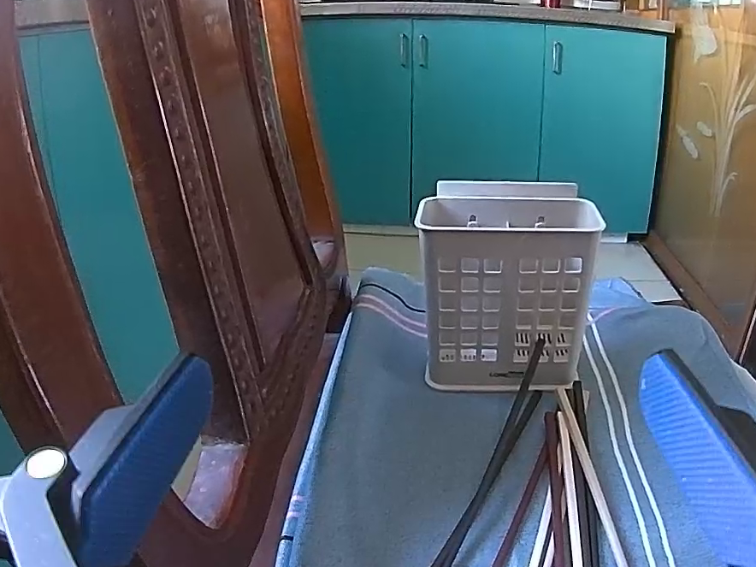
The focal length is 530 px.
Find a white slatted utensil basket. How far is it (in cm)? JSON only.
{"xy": [510, 256], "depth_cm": 37.7}
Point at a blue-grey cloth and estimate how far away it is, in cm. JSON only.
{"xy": [396, 454], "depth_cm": 34.9}
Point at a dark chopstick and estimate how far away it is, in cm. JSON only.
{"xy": [520, 516], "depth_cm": 29.1}
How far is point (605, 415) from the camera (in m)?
0.38
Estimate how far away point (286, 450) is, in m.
0.28
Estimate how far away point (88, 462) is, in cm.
6.7
